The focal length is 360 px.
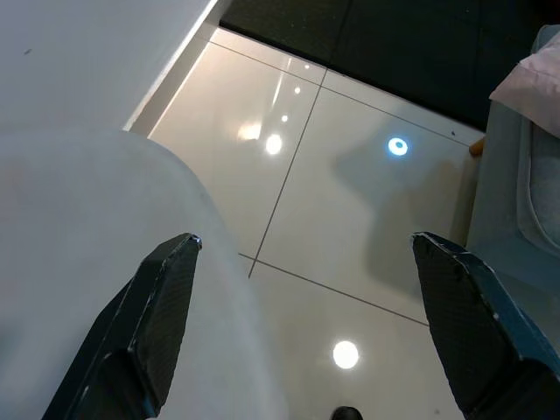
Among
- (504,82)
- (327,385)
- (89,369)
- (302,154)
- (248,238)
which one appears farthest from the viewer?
(302,154)

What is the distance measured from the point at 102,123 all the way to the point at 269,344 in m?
0.59

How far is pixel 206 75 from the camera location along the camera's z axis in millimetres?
1066

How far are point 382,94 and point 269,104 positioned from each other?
40.2 centimetres

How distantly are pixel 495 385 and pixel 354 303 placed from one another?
2.736ft

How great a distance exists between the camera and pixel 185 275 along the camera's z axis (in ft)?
0.32

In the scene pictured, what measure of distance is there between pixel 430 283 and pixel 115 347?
7.9 centimetres

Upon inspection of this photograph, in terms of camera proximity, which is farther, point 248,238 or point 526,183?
point 248,238

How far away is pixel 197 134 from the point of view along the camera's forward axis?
38.30 inches

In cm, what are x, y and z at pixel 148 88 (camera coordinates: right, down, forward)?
(-33.9, -29.7, 85.6)

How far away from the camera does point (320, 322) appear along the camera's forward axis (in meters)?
0.84

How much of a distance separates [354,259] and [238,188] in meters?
0.35

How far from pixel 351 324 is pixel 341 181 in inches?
15.21

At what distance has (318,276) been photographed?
2.875ft

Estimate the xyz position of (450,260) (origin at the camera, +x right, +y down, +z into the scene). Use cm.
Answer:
(4.0, 1.2, 8.8)

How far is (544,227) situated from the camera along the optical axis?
1.901 ft

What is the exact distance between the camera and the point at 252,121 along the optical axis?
1.03 metres

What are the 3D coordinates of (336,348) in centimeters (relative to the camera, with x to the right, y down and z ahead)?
(11.2, 31.8, 82.1)

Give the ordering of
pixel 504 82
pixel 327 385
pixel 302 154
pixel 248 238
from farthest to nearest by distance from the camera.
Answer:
pixel 302 154, pixel 248 238, pixel 327 385, pixel 504 82

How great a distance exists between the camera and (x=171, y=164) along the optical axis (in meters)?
0.44

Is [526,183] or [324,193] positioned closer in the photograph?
[526,183]

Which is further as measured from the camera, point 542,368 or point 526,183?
point 526,183

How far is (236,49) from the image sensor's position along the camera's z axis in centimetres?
113.8
